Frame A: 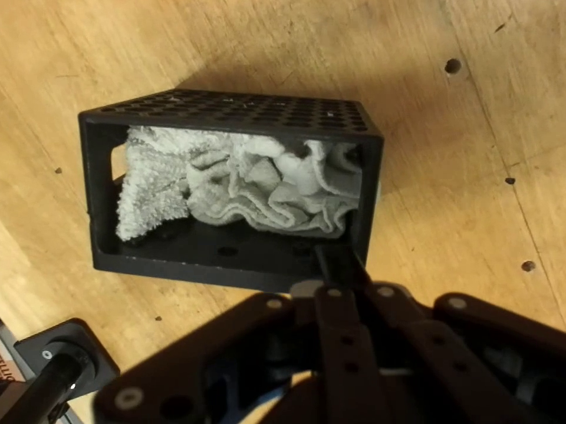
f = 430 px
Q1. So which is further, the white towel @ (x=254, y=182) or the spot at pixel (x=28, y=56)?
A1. Of the two, the white towel @ (x=254, y=182) and the spot at pixel (x=28, y=56), the farther is the spot at pixel (x=28, y=56).

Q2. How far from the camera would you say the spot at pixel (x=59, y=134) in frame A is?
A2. The distance from the camera to the spot at pixel (x=59, y=134) in frame A is 0.332 metres.

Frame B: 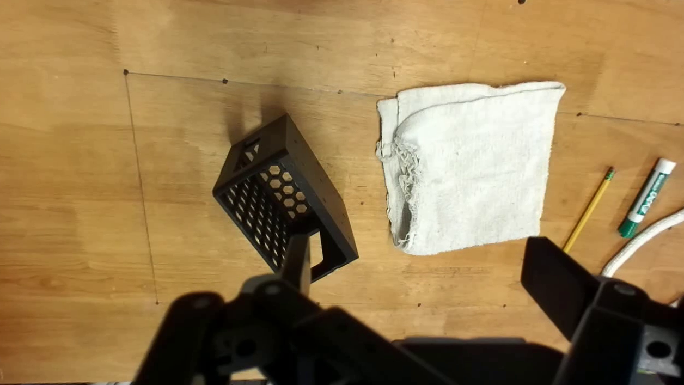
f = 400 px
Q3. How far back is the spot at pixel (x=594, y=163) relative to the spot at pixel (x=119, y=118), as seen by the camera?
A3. How much farther the spot at pixel (x=594, y=163) is than the spot at pixel (x=119, y=118) from the camera: 0.097 metres.

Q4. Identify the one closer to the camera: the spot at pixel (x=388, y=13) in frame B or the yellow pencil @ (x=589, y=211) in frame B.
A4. Between the spot at pixel (x=388, y=13) in frame B and the yellow pencil @ (x=589, y=211) in frame B, the one that comes first in depth is the spot at pixel (x=388, y=13) in frame B.

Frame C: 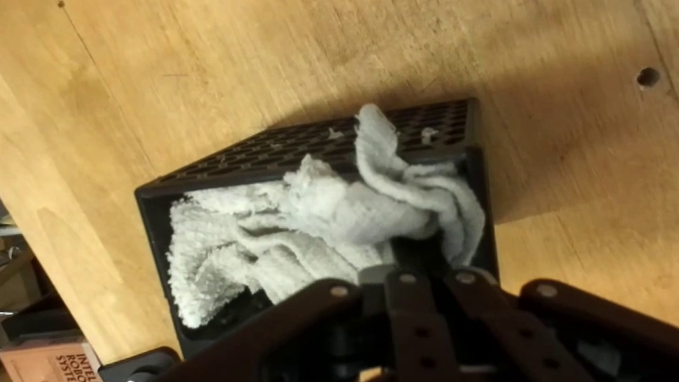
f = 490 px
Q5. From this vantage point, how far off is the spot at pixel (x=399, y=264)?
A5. From where the picture was taken, the spot at pixel (x=399, y=264) is about 0.140 metres away.

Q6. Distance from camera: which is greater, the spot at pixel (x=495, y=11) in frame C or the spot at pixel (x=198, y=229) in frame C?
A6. For the spot at pixel (x=495, y=11) in frame C versus the spot at pixel (x=198, y=229) in frame C, the deeper object is the spot at pixel (x=495, y=11) in frame C.

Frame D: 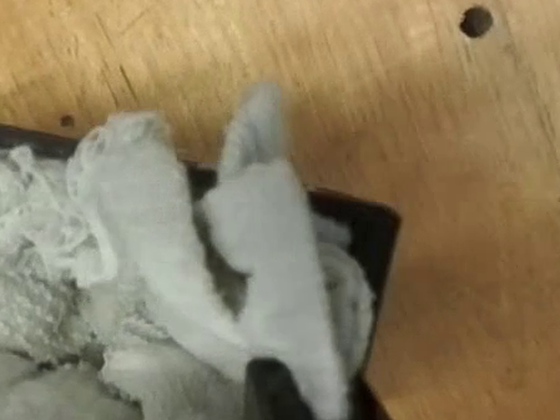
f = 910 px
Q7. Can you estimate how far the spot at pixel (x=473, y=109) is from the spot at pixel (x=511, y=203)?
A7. The distance separating the spot at pixel (x=511, y=203) and the spot at pixel (x=473, y=109) is roughly 0.033 metres.

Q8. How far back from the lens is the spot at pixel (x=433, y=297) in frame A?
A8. The distance from the camera to the spot at pixel (x=433, y=297) in frame A is 0.352 metres.

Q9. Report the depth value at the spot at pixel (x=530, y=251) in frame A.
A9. The estimated depth of the spot at pixel (x=530, y=251) in frame A from the camera is 0.331 metres.

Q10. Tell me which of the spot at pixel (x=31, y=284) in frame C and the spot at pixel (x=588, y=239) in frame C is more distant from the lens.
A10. From the camera's viewpoint, the farther of the spot at pixel (x=31, y=284) in frame C and the spot at pixel (x=588, y=239) in frame C is the spot at pixel (x=31, y=284) in frame C.

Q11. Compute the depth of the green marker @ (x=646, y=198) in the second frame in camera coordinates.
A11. From the lens, the green marker @ (x=646, y=198) in the second frame is about 0.555 metres away.

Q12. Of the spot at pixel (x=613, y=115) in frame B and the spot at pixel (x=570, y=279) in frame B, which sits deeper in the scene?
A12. Of the spot at pixel (x=613, y=115) in frame B and the spot at pixel (x=570, y=279) in frame B, the one farther from the camera is the spot at pixel (x=613, y=115) in frame B.

